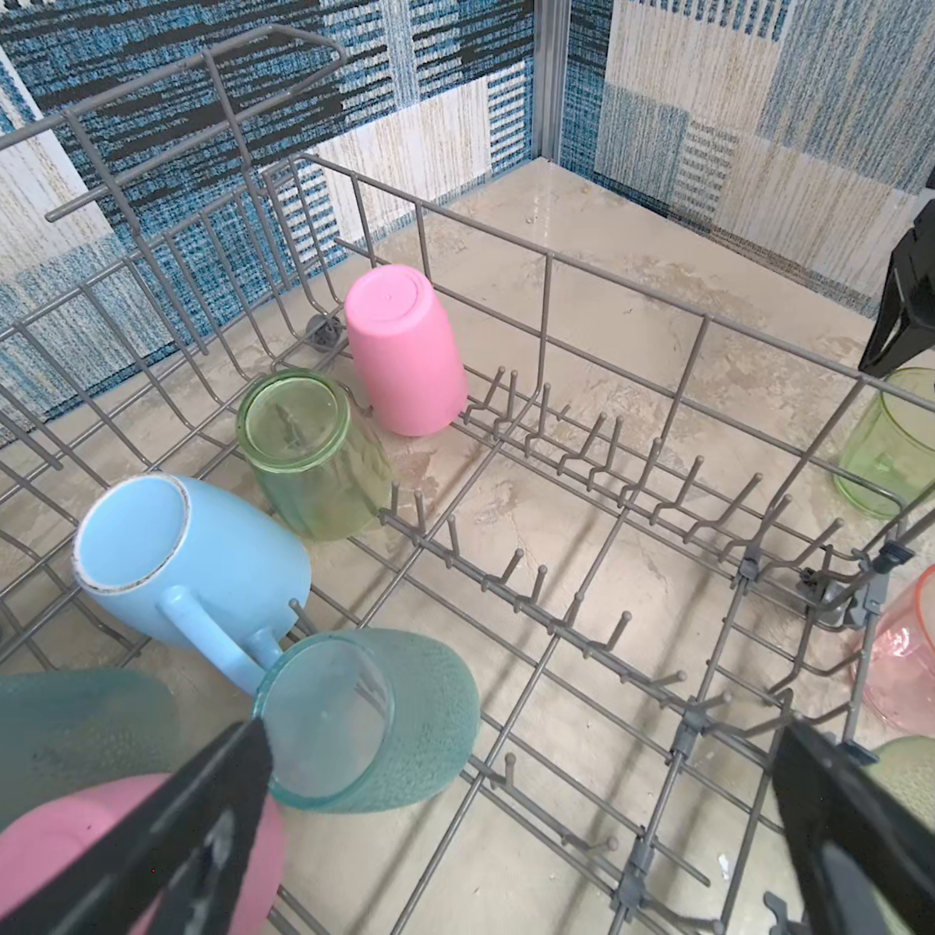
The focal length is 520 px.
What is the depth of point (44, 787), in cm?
21.8
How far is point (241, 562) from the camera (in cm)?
27.4
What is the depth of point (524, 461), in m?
0.45
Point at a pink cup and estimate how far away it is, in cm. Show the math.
Position in the image: (410, 368)
Edges: (356, 365), (453, 335)
Size in the image = √((453 - 356)² + (365 - 335)²) = 102 px
Physical size ≈ 6.8 cm
Depth = focal length · physical size / size in the image = 520 · 6.8 / 102 = 34.7 cm
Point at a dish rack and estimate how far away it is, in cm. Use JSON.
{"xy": [659, 501], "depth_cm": 43.2}
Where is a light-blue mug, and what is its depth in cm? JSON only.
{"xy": [192, 566], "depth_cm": 24.7}
